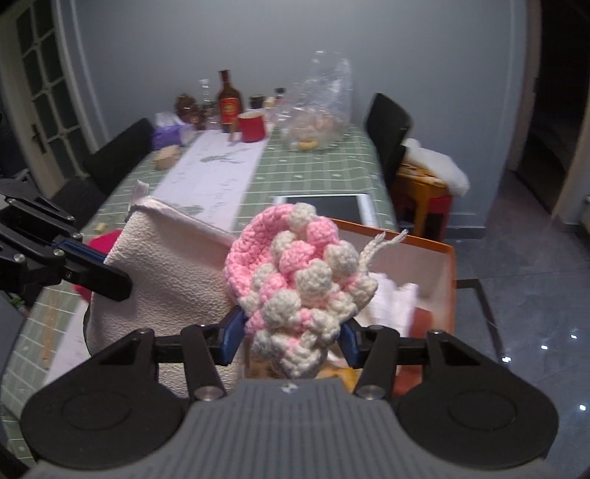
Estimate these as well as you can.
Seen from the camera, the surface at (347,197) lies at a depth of 0.587 m.
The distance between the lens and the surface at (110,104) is 1.035 m.
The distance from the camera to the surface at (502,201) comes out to 1.710 m.
